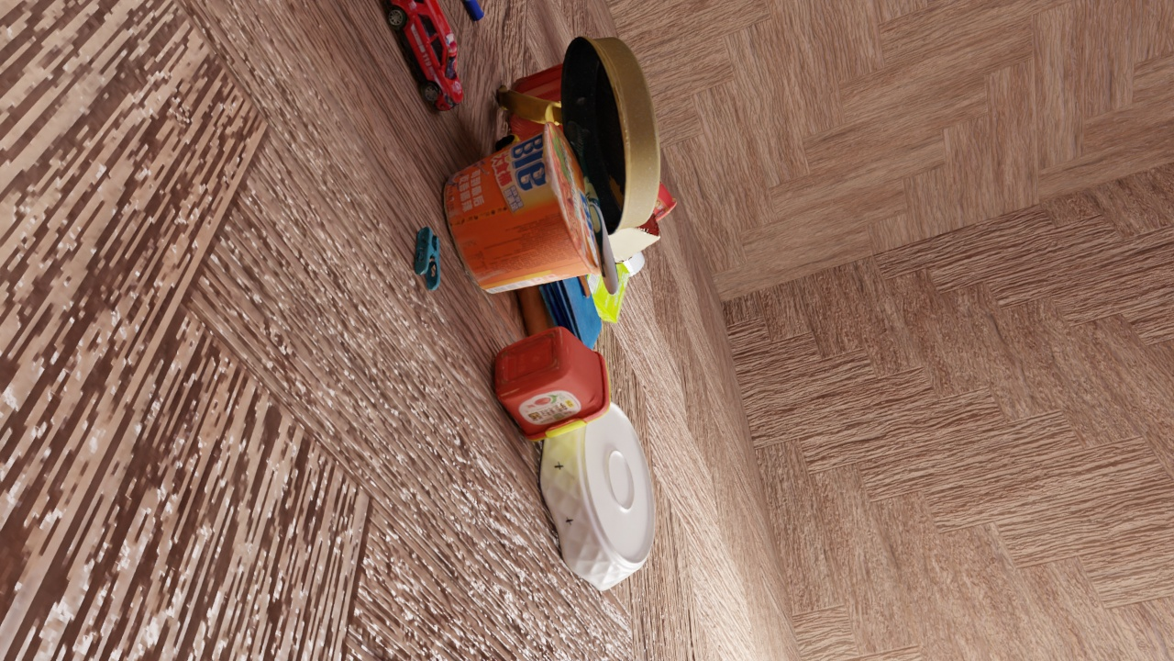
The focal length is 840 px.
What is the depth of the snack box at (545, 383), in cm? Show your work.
Edge pixels: (502, 405), (604, 359)
Physical span ≈ 10.2 cm
Span in pixels = sqrt((604 - 502)^2 + (405 - 359)^2) = 112 px
Depth = focal length * physical span / span in pixels = 840 * 10.2 / 112 = 76.5 cm
